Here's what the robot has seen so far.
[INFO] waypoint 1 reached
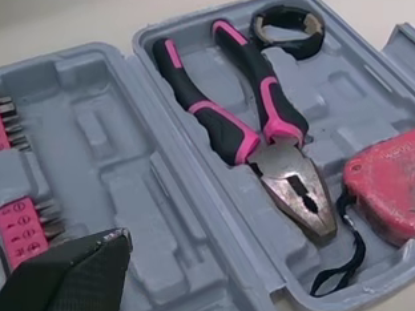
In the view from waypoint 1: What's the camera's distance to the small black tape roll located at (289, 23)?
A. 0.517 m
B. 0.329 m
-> B
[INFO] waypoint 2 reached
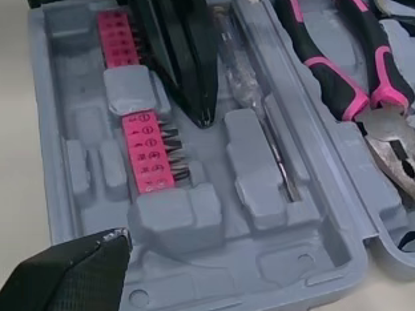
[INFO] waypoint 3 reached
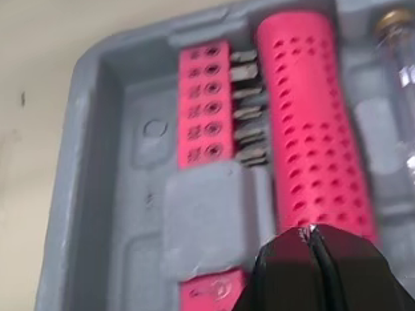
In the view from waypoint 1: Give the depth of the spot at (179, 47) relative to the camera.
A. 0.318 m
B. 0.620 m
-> A
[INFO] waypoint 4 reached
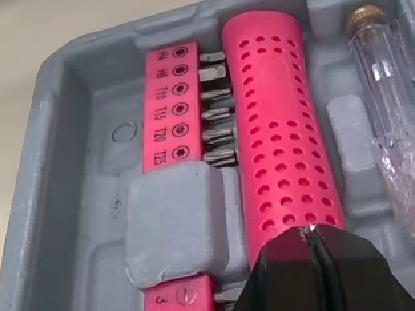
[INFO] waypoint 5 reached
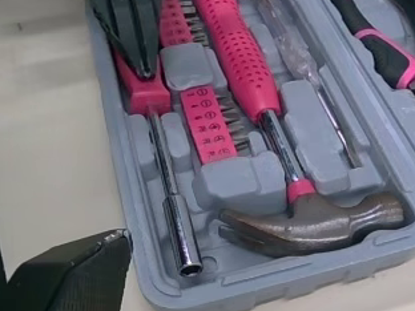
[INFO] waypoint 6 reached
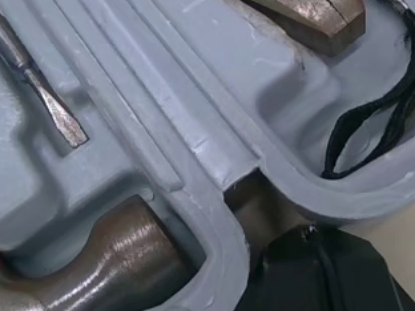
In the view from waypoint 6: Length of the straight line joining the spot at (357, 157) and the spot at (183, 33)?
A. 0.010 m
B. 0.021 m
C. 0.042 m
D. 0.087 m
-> C
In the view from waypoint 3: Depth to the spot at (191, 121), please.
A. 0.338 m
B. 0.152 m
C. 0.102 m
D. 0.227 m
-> B
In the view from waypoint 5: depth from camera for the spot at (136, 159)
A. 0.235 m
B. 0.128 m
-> A
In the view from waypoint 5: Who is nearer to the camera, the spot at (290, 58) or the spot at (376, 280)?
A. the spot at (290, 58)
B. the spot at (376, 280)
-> B
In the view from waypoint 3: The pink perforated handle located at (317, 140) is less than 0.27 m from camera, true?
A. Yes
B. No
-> A
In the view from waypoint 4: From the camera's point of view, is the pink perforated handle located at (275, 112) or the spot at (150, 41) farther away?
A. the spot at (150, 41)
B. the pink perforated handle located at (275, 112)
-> A
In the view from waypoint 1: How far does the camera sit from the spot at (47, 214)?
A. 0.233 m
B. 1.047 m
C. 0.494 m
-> A
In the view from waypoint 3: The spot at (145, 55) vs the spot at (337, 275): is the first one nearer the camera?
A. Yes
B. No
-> B
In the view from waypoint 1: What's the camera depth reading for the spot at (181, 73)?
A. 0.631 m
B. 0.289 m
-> B
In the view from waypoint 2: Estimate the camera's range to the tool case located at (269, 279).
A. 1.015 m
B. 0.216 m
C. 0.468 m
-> B
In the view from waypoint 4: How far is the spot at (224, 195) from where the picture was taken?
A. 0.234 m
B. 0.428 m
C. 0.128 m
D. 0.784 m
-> C
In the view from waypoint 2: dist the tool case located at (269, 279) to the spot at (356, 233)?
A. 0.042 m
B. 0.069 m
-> A
